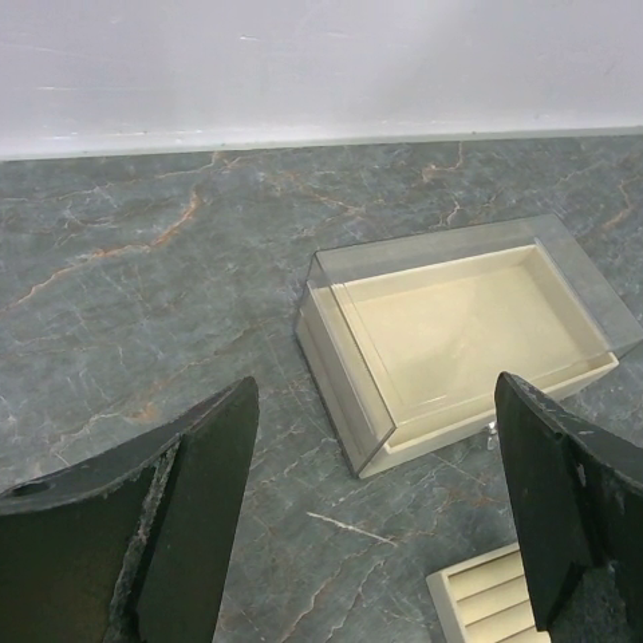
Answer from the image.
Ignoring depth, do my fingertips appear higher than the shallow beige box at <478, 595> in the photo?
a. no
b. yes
b. yes
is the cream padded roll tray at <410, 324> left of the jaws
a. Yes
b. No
b. No
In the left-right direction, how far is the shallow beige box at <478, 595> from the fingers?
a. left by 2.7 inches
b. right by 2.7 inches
b. right by 2.7 inches
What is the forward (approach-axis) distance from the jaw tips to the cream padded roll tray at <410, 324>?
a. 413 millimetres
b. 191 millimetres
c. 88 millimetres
b. 191 millimetres
